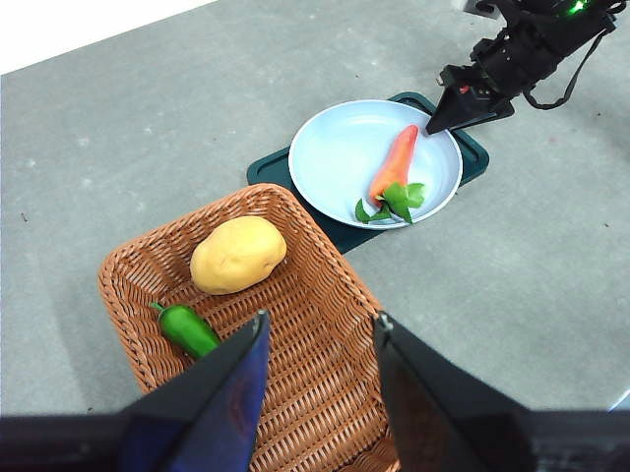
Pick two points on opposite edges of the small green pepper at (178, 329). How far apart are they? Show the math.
Real size ≈ 3.2 cm
Edge pixels: (169, 339), (195, 313)
Size in pixels = √((195 - 169)² + (339 - 313)²) = 37 px
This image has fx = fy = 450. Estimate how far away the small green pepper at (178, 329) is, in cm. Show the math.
Depth = focal length · real size / size in pixels = 450 · 3.2 / 37 = 38.9 cm
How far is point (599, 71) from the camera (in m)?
0.66
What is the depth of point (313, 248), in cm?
42.7
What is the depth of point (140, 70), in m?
0.67
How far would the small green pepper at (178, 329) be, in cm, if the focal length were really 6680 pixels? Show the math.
Depth = focal length · real size / size in pixels = 6680 · 3.2 / 37 = 577.7 cm
